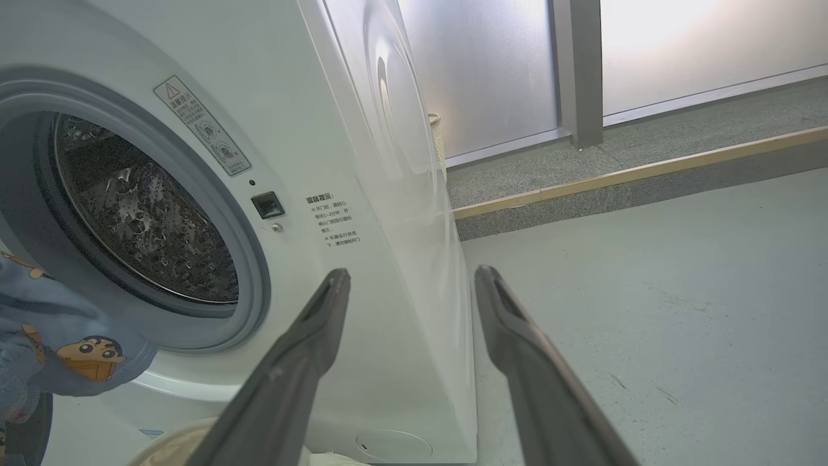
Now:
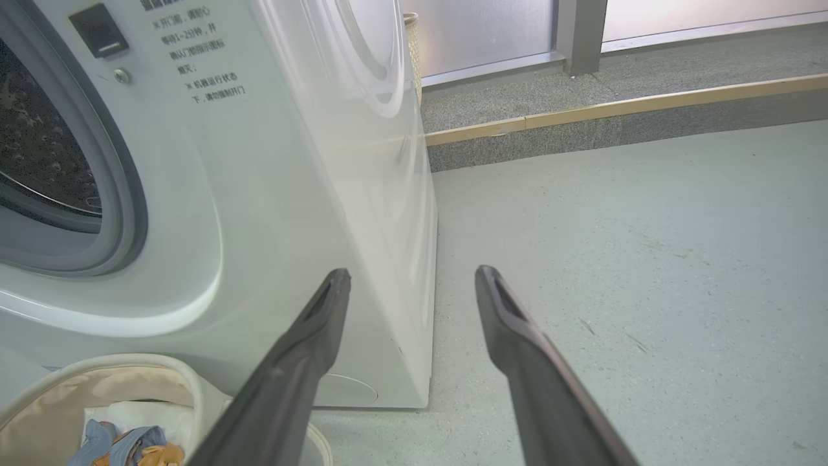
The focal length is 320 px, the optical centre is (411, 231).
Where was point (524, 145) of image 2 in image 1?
[543, 213]
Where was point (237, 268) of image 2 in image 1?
hidden
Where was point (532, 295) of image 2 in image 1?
[564, 354]
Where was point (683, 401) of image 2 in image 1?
[714, 448]
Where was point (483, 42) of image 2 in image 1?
[497, 126]
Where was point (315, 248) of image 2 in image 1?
[394, 325]
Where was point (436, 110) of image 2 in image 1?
[460, 187]
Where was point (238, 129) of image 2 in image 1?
[355, 254]
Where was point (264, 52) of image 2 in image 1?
[377, 215]
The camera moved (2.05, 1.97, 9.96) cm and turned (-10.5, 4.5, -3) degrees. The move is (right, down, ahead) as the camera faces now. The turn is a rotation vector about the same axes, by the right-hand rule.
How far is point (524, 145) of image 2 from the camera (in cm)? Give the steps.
In image 1: (543, 213)
Lens distortion: small
Without the rotation = (543, 213) rotated by (10.5, -4.5, 3) degrees = (520, 161)
Shift in y = 161 − 145 = 16 px
Pixels from centre = 161 − 231 = -70 px
Depth = (focal length × move down − pixels from centre × move ahead) ÷ shift = (320 × 1.97 − (-70) × 9.96) ÷ 16 = (630.4 − (-697.2)) ÷ 16 = 1327.6 ÷ 16 = 83.0 cm
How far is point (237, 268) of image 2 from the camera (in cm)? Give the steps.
In image 1: hidden, so can't triangulate
Estimated depth ≈ 23.9 cm
